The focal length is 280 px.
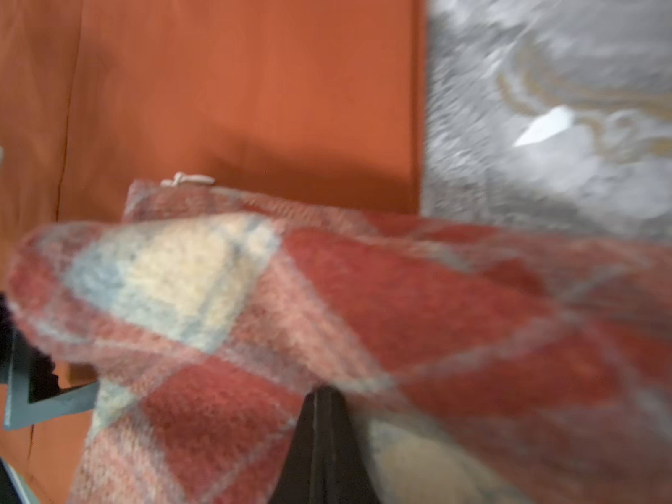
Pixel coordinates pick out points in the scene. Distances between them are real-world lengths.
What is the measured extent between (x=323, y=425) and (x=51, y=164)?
0.778ft

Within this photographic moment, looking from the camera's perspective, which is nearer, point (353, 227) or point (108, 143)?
point (353, 227)

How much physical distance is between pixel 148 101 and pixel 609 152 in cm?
19.0

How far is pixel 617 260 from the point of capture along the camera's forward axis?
78mm

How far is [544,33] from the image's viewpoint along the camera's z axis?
83 mm

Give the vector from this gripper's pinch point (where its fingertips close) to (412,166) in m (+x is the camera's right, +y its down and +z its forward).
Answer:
(0.028, -0.077, 0.001)

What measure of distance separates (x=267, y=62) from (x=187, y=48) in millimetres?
51

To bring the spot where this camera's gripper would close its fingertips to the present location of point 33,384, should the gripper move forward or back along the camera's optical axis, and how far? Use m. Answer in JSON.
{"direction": "forward", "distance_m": 0.035}

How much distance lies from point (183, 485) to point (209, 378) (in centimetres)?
3.2

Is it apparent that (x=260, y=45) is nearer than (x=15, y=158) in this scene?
Yes

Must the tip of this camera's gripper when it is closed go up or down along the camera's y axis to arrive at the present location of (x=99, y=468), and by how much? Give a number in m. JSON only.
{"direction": "down", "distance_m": 0.025}

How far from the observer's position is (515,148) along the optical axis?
8.6 centimetres

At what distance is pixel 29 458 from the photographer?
203 millimetres

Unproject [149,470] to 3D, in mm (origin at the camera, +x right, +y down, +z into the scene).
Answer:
(-65, 71, 97)

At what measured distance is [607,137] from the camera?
0.08 metres

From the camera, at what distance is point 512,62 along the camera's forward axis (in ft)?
0.28

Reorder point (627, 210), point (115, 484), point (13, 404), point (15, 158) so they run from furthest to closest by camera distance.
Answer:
1. point (15, 158)
2. point (13, 404)
3. point (115, 484)
4. point (627, 210)

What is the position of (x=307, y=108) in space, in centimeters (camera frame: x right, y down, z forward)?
(-1.1, -5.1, 10.7)

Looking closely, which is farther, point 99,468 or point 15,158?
point 15,158

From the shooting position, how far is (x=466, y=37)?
0.298 ft

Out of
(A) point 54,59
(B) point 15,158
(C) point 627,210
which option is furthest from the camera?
(B) point 15,158

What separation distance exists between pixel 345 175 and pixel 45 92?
23.0 centimetres

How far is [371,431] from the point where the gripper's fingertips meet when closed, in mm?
16

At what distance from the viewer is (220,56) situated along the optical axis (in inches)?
4.88

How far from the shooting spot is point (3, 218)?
0.21 metres

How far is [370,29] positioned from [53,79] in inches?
8.66

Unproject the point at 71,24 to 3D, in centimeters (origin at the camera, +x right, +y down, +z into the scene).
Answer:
(-16.9, -13.5, 17.3)
